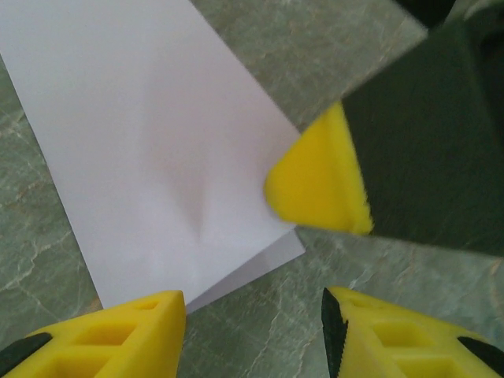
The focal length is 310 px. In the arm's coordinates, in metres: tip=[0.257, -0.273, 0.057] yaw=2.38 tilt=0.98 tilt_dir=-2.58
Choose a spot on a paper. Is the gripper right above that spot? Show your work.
Paper: pixel (160, 135)
Spot straight below the gripper: (215, 319)
Gap right in the image ≈ -0.034 m
Gap up in the image ≈ 0.088 m
Image right, in the arm's axes = (cos(yaw), sin(yaw)) = (cos(2.38), sin(2.38)) = (-0.724, 0.690)
Image up, in the arm's axes = (-sin(yaw), cos(yaw)) = (-0.690, -0.724)
Move = gap right * image right + gap up * image up = -0.034 * (-0.724, 0.690) + 0.088 * (-0.690, -0.724) = (-0.036, -0.087) m
New position = tip + move = (0.257, -0.273) + (-0.036, -0.087) = (0.221, -0.360) m
Length of the move = sqrt((-0.036)^2 + (-0.087)^2) = 0.094 m
Lined up (within 0.02 m)? 0.094 >= 0.02, so no
